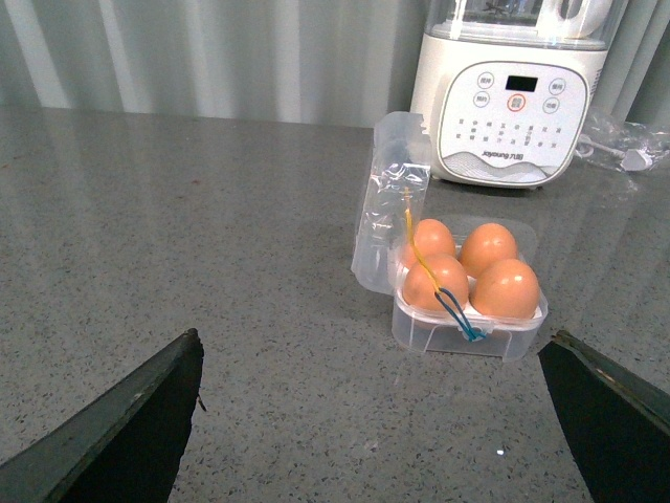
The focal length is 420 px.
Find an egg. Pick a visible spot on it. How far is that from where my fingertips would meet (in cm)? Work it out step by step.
Where the fingertips would meet: at (371, 346), depth ≈ 10.2 cm
Egg: at (506, 292), depth ≈ 26.7 cm
Ahead = object depth − fingertip depth = 26.7 − 10.2 = 16.5 cm
Right of the fingertips ≈ 10.1 cm
Down from the fingertips ≈ 0.1 cm
Distance = √(ahead² + right² + down²) = √(16.5² + 10.1² + 0.1²) = 19.3 cm
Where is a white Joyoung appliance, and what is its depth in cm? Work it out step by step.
Location: (510, 68)
Edge pixels: (414, 93), (593, 93)
Span in the image = 593 − 414 = 179 px
Real span ≈ 20.0 cm
Distance = focal length × real span / span in the image = 420 × 20.0 / 179 = 46.9 cm
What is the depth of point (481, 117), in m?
0.470
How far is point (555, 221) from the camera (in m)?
0.480
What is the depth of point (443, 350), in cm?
28.7
